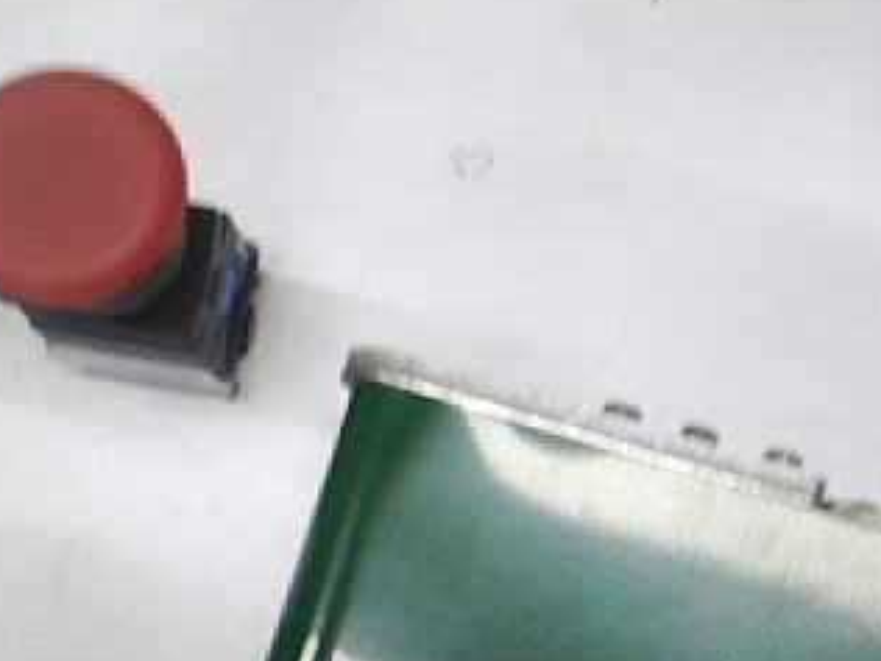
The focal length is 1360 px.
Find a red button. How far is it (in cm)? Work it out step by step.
Location: (65, 168)
Edges: (64, 71), (64, 305)
Span in pixels = 305 - 71 = 234 px
True span ~ 3.8 cm
Distance from the camera = focal length * true span / span in pixels = 1360 * 3.8 / 234 = 22.1 cm
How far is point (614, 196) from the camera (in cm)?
30.2
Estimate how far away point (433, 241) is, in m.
0.30
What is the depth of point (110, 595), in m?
0.28
